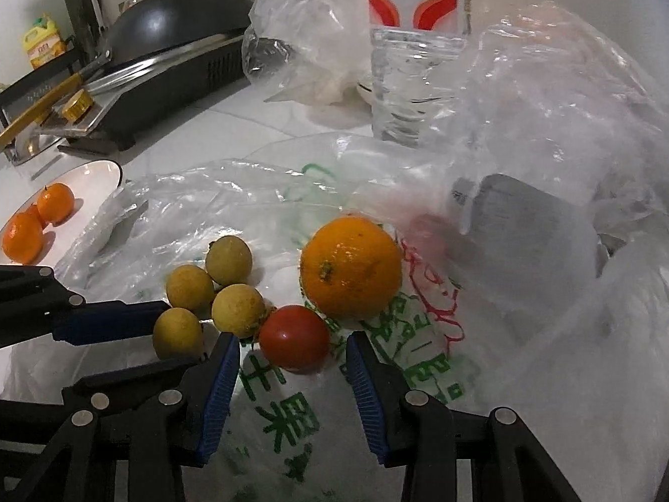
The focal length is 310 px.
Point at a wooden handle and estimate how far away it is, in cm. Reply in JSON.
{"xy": [73, 83], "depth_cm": 32.8}
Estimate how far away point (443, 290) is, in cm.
11.7
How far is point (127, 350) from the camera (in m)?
0.144
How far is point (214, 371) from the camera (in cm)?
8.6
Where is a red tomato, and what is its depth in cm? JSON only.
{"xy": [295, 338], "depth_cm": 11.7}
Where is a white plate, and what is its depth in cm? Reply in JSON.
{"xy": [92, 180], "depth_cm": 24.7}
